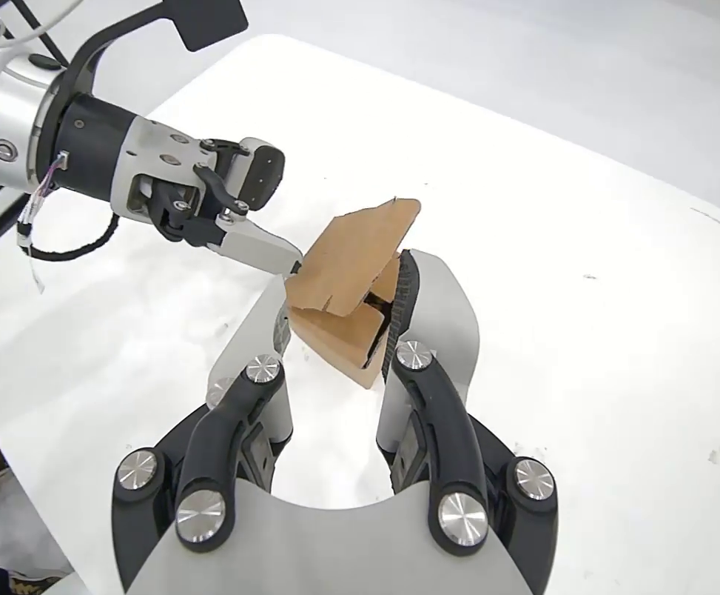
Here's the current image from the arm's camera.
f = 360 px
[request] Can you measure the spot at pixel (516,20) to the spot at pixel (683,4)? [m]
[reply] Roughly 0.869 m in a straight line.
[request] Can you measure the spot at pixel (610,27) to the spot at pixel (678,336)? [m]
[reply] Roughly 1.941 m in a straight line.
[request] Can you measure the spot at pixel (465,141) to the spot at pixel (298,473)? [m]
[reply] Roughly 0.373 m in a straight line.
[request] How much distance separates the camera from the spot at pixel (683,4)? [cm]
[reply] It's 156.3 cm away.
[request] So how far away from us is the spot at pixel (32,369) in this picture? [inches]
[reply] Close to 12.8 in.
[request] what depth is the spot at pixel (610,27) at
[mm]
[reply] I'd say 1512 mm.
